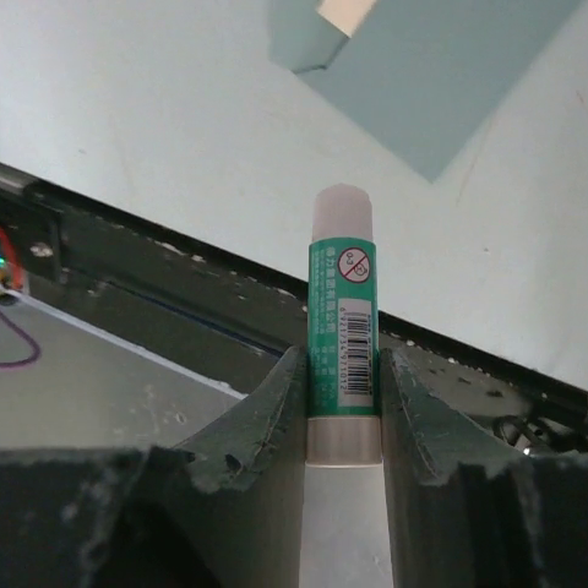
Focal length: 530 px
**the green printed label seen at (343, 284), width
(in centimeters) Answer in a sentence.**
The span of the green printed label seen at (343, 284) from edge to edge is 1.8 centimeters.

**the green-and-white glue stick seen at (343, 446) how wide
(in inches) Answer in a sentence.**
The estimated width of the green-and-white glue stick seen at (343, 446) is 0.7 inches.

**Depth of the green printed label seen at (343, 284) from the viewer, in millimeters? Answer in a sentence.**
In this image, the depth of the green printed label seen at (343, 284) is roughly 140 millimeters.

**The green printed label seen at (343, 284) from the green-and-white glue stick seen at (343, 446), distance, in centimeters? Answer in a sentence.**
The direct distance between the green printed label seen at (343, 284) and the green-and-white glue stick seen at (343, 446) works out to 4.1 centimeters.

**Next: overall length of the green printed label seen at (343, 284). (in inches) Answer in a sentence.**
Physically, the green printed label seen at (343, 284) is about 1.8 inches in length.

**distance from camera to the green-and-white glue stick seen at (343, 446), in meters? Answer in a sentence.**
The green-and-white glue stick seen at (343, 446) appears at a camera distance of 0.126 meters.

